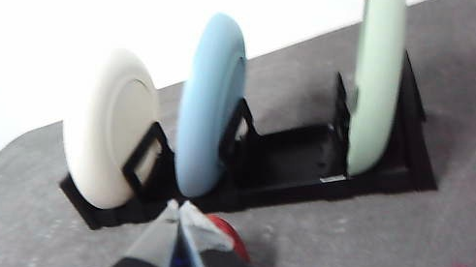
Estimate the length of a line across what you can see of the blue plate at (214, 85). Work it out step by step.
True span ≈ 17.6 cm
Edges: (185, 194), (233, 20)
Span in pixels = √((233 - 185)² + (194 - 20)²) = 180 px
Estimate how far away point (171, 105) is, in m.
0.815
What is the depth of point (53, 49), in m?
0.951
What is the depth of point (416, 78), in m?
0.519
